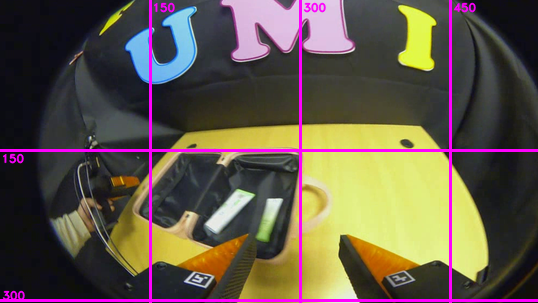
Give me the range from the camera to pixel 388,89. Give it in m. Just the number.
0.454
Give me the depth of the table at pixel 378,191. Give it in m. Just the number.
0.364
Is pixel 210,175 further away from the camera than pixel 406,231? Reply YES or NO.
YES
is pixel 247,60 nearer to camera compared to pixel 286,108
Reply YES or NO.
YES
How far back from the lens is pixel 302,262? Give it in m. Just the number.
0.264
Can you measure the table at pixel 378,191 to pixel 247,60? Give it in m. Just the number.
0.554
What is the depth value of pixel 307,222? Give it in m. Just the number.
0.291
